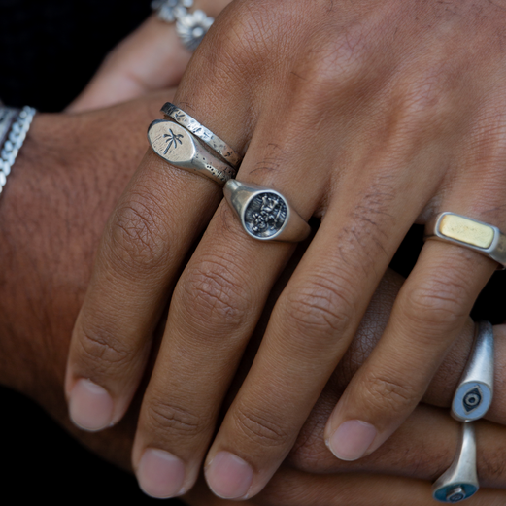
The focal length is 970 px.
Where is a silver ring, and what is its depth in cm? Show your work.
Pixel: (476, 378)
Endpoints: (466, 421), (489, 323)
Apparent size = √((489 - 466)² + (421 - 323)²) = 101 px
Actual size ≈ 2.2 cm
Distance from the camera = focal length × actual size / apparent size = 970 × 2.2 / 101 = 21.1 cm
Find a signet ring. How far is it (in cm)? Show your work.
Pixel: (186, 151)
Endpoints: (150, 127), (229, 178)
Apparent size = √((229 - 150)² + (178 - 127)²) = 94 px
Actual size ≈ 2.1 cm
Distance from the camera = focal length × actual size / apparent size = 970 × 2.1 / 94 = 21.7 cm
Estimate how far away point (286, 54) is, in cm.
21.4
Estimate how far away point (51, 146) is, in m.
0.256
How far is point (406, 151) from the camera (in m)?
0.209
